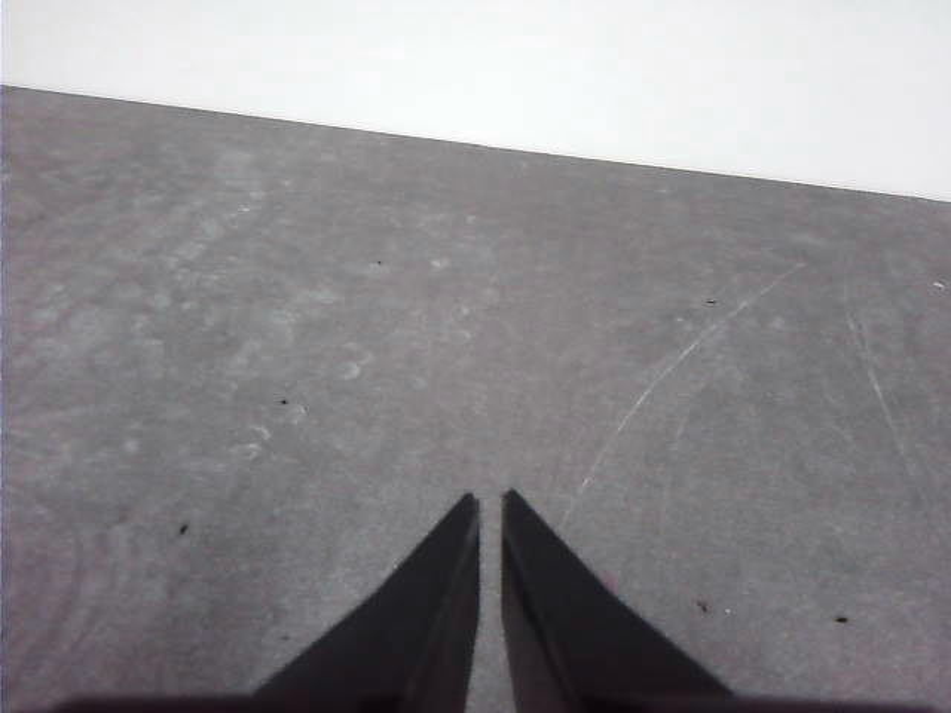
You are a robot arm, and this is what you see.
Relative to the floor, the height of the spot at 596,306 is 0 centimeters.
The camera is 21 centimeters above the floor.
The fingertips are 12 centimeters off the floor.
